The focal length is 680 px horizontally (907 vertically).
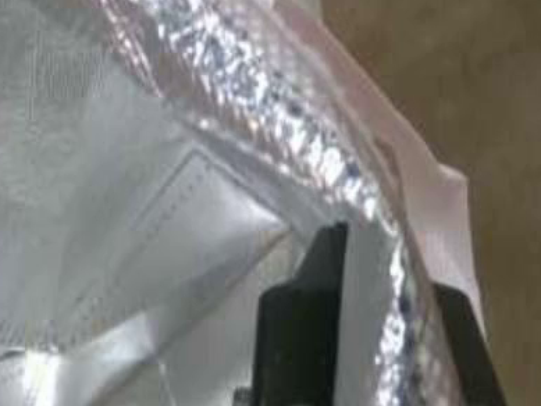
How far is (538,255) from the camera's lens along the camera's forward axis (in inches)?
37.05

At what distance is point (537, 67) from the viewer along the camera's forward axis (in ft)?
3.707

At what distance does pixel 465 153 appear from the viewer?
3.524ft

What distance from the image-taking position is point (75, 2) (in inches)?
5.13

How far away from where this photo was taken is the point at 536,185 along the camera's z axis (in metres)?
1.007

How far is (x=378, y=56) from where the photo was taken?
1246mm

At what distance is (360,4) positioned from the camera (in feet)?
4.384
